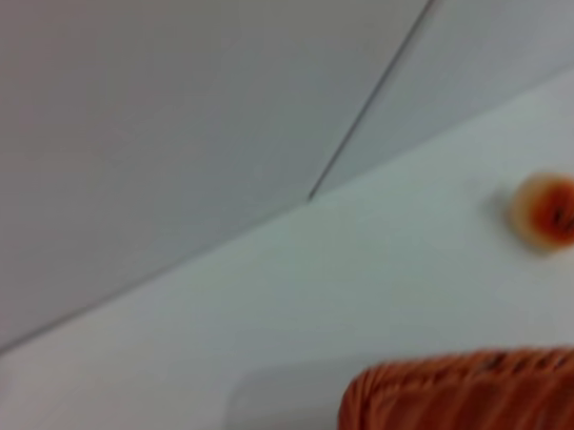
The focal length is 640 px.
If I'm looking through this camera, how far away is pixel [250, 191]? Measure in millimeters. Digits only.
341
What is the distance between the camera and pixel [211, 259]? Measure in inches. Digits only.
14.8
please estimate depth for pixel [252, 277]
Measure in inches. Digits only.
14.9
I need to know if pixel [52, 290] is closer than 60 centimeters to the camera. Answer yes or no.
yes
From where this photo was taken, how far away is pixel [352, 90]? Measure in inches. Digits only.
12.4
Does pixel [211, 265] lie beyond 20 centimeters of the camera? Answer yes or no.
yes
